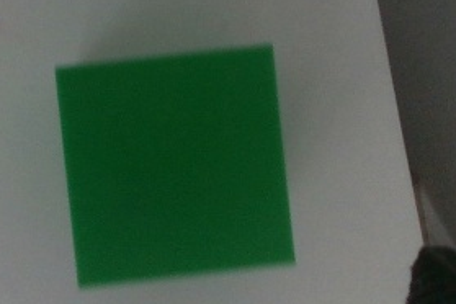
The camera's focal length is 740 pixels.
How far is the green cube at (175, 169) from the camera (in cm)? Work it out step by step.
Actual size ≈ 4.8 cm
Edge pixels: (163, 58), (187, 274)
Size in pixels = sqrt((187 - 163)^2 + (274 - 58)^2) = 217 px
Distance = focal length * actual size / size in pixels = 740 * 4.8 / 217 = 16.4 cm
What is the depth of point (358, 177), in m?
0.213
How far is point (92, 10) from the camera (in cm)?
21.2
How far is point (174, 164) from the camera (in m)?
0.161
